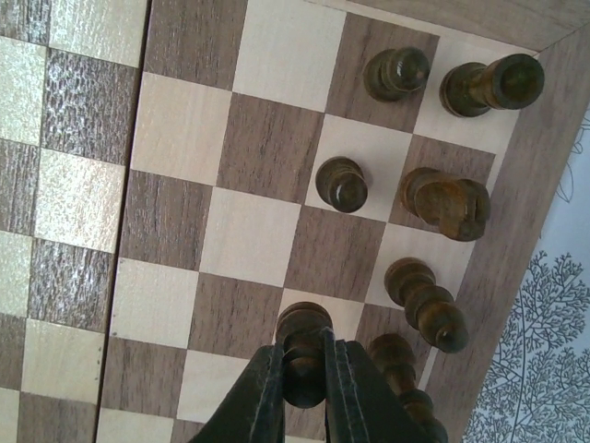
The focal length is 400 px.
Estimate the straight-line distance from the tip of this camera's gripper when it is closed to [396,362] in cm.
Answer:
5.3

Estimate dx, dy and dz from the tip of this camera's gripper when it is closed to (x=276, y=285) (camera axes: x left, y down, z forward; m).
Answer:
(0.011, -0.012, 0.046)

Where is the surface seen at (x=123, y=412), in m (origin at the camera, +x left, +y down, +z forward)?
(0.066, 0.073, 0.151)

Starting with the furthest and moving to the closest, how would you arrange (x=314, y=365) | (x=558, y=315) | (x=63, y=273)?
(x=558, y=315) > (x=63, y=273) > (x=314, y=365)

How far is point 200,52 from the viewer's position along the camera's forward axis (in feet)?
0.401

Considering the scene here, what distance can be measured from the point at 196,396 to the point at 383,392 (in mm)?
105

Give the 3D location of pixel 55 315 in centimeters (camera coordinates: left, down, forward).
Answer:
(8.5, 3.3, 14.1)

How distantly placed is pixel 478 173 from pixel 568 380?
4.80 inches

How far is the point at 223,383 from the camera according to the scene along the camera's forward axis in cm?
14.9

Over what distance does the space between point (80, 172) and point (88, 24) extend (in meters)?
0.045

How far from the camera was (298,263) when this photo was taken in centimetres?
13.9

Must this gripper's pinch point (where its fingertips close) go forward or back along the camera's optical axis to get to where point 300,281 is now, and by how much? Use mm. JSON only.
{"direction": "forward", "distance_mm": 45}

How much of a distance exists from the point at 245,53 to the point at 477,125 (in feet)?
0.257

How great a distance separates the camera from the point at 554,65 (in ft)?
0.410

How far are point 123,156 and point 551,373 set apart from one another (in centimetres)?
20.4

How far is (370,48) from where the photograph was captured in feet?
0.403

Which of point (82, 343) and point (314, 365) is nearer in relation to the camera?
point (314, 365)

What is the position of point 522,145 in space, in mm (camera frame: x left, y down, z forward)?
(-76, -26, 131)

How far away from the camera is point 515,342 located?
0.576ft

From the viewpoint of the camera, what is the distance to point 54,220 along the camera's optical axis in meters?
0.133

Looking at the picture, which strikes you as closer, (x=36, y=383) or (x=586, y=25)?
(x=586, y=25)

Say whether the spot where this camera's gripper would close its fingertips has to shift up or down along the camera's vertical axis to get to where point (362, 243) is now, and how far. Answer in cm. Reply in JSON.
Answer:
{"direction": "up", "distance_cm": 2.7}

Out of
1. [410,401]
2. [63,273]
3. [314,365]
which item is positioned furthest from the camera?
[63,273]

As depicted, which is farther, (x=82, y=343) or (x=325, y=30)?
(x=82, y=343)

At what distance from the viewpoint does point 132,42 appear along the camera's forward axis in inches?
4.77

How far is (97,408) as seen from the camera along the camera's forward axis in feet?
0.493

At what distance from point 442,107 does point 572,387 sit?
0.152 m
